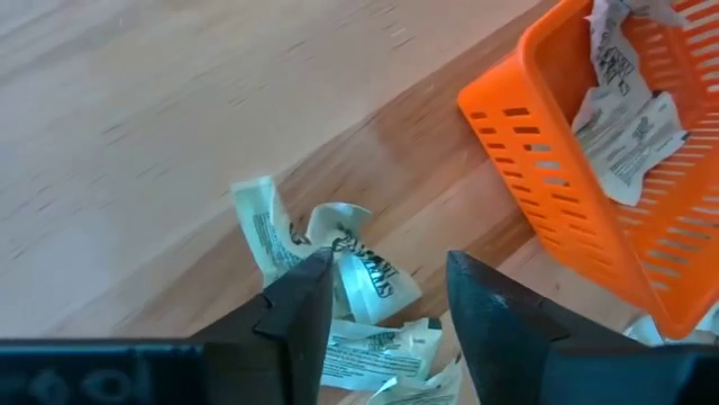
### Which way in the image, up or down, should the robot move the orange tray at pixel (535, 95) to put it at the stray packet at pixel (375, 353)?
[A] down
[B] up
A

### Is your hand currently to the right of the orange tray at pixel (535, 95)?
[A] No
[B] Yes
A

### If the stray packet at pixel (375, 353) were picked up and set down at the orange tray at pixel (535, 95), which way would it have moved across the image: left or right?
[A] right
[B] left
A

### Tell me whether the orange tray at pixel (535, 95) has to head closer to the camera or farther from the camera to reach the stray packet at pixel (375, 353).
[A] closer
[B] farther
B

